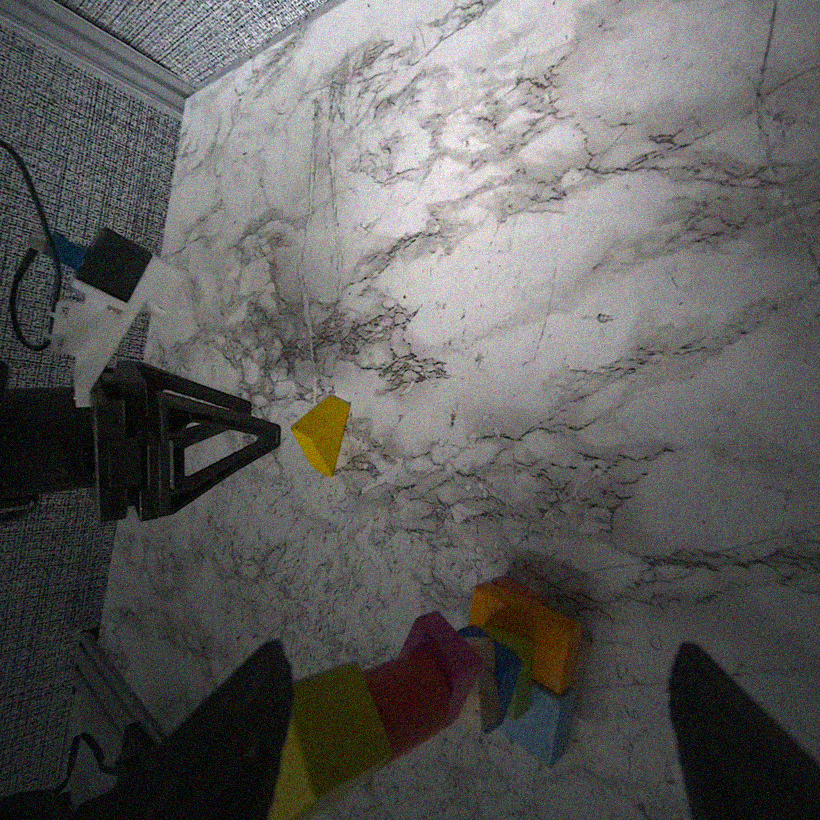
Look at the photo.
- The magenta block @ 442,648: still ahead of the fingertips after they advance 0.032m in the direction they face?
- yes
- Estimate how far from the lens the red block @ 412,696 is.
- 0.174m
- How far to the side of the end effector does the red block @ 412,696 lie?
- left: 0.024m
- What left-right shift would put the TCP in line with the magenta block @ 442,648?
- left: 0.014m
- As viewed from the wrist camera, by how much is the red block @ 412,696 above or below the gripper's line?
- down: 0.081m
